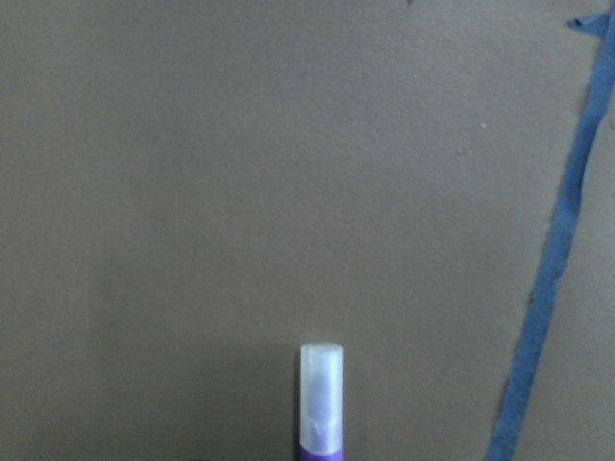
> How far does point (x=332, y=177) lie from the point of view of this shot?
173 millimetres
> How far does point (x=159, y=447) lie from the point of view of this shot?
170 millimetres
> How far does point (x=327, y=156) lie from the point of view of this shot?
174 millimetres
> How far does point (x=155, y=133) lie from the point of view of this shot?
172 millimetres
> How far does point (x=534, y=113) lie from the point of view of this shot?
175 millimetres
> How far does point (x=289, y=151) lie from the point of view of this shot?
173 millimetres
